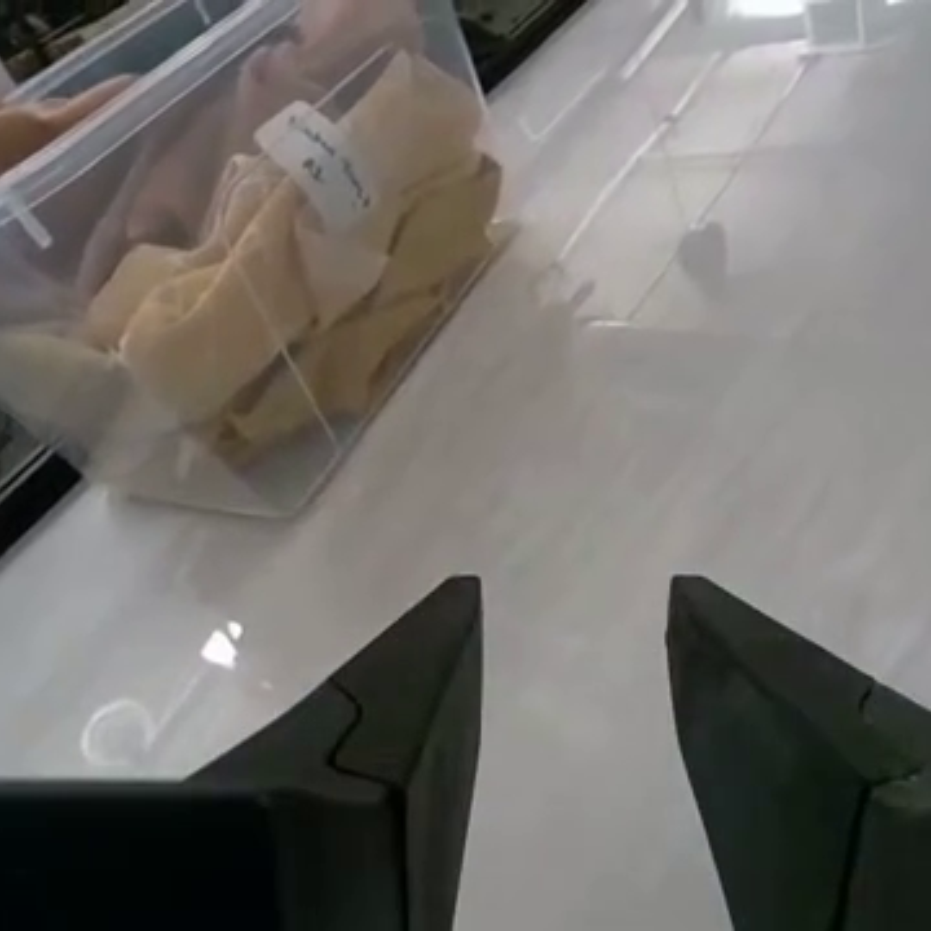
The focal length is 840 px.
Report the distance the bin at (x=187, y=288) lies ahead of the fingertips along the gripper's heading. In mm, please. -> ~192 mm
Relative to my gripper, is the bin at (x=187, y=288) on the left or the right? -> left
